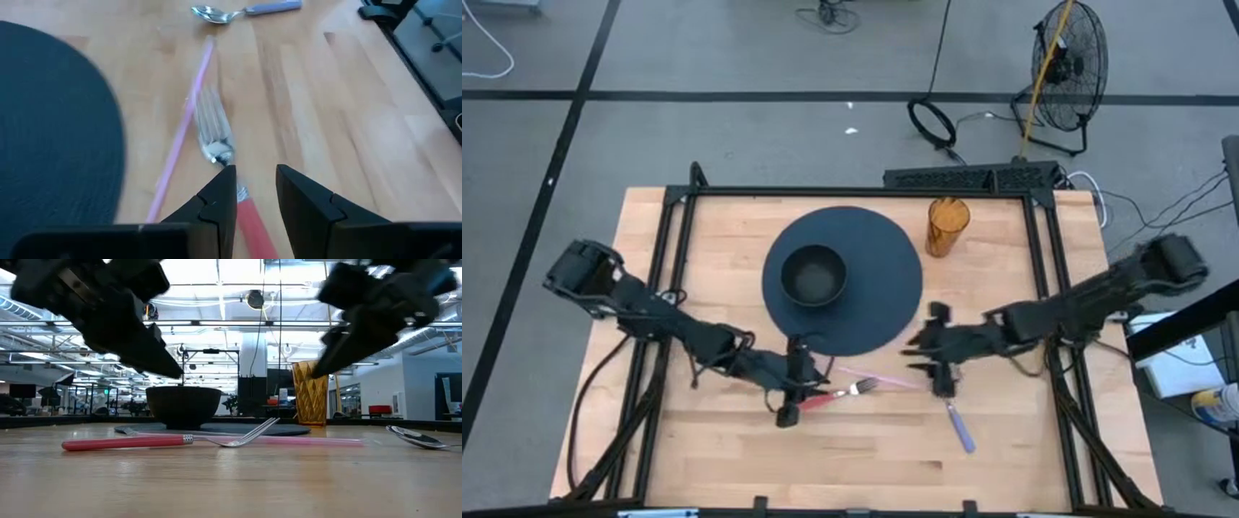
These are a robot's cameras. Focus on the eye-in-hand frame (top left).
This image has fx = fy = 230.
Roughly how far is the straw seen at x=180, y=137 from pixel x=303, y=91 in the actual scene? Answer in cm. 13.5cm
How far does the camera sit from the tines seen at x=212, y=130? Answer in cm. 20.4cm
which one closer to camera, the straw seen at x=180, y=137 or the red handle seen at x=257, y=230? the red handle
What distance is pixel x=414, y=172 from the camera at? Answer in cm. 20.2cm
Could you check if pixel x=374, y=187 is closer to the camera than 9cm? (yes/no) no
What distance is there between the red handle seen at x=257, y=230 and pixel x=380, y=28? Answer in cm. 33.6cm
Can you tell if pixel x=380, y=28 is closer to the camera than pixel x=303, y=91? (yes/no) no
